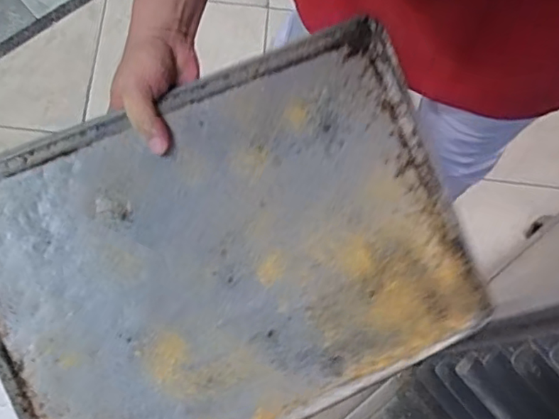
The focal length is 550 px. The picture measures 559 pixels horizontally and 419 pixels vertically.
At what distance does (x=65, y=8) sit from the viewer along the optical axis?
1.339 meters

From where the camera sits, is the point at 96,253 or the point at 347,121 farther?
the point at 347,121

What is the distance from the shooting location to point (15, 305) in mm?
443

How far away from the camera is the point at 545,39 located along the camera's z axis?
59.8 centimetres

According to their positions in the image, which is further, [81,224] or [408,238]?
[408,238]

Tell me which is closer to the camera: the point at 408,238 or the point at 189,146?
the point at 189,146

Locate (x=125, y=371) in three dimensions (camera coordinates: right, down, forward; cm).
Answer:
(-14.0, 14.7, 47.0)

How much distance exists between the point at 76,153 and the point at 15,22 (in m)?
1.038

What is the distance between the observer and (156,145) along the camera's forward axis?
487 mm

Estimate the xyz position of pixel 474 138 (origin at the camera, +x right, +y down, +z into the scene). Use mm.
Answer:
(250, -90, 785)

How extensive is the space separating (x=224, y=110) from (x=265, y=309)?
192 millimetres

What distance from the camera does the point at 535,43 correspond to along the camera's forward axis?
605 millimetres

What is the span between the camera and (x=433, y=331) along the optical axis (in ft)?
1.845

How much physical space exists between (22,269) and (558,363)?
56.8cm

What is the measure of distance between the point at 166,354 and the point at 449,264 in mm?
294

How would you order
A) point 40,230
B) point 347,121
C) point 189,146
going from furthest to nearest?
point 347,121 > point 189,146 > point 40,230

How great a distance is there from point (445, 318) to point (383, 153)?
0.178 m

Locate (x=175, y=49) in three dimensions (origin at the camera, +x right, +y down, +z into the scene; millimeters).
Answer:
(-99, -147, 512)

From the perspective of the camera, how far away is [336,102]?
0.564m

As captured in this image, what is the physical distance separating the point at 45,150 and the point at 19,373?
197 millimetres

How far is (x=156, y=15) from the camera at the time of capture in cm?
49.5

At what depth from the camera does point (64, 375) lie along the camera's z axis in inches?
17.85

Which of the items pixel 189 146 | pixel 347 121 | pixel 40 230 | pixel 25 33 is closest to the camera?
pixel 40 230
